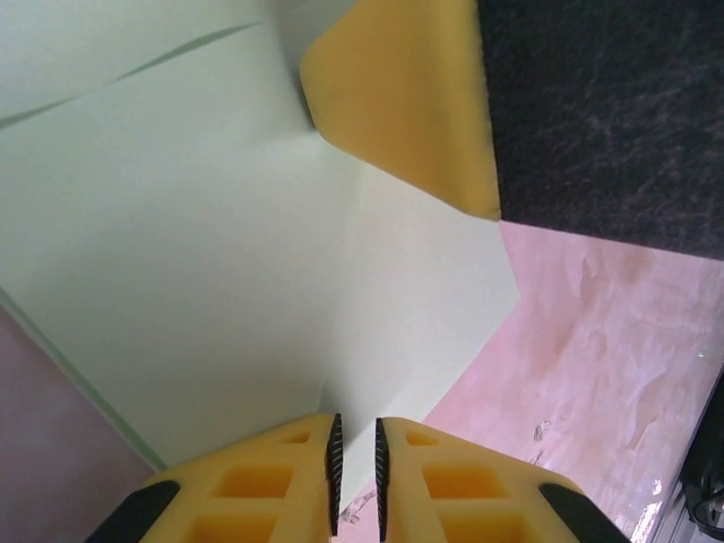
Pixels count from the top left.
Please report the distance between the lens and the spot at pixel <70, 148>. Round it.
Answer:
6 cm
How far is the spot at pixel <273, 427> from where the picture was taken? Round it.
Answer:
9 cm
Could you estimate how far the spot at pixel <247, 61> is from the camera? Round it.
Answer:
8 cm
